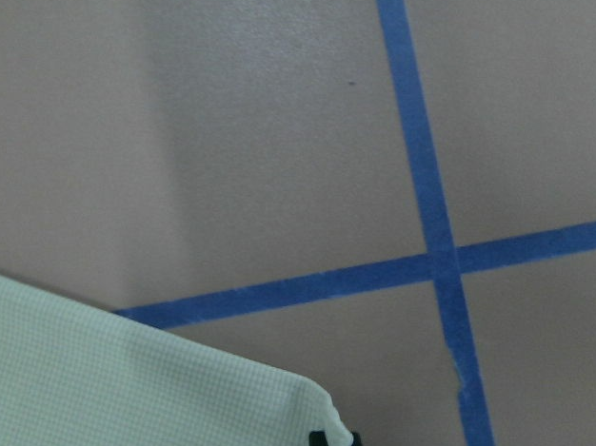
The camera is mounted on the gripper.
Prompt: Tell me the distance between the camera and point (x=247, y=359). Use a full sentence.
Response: Point (x=247, y=359) is at a depth of 6.3 inches.

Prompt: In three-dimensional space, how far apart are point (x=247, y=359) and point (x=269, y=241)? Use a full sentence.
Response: The segment joining point (x=247, y=359) and point (x=269, y=241) has a length of 1.7 inches.

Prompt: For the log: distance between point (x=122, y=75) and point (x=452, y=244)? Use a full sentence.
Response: The segment joining point (x=122, y=75) and point (x=452, y=244) has a length of 5.6 inches.

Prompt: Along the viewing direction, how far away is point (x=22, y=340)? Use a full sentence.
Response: The camera's distance to point (x=22, y=340) comes out to 6.5 inches.

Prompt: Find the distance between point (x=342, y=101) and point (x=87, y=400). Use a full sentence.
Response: The Euclidean distance from point (x=342, y=101) to point (x=87, y=400) measures 5.8 inches.

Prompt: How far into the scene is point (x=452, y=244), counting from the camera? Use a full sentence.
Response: Point (x=452, y=244) is at a depth of 6.4 inches.

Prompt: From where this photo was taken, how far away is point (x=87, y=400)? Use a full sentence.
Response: The camera's distance to point (x=87, y=400) comes out to 6.4 inches.

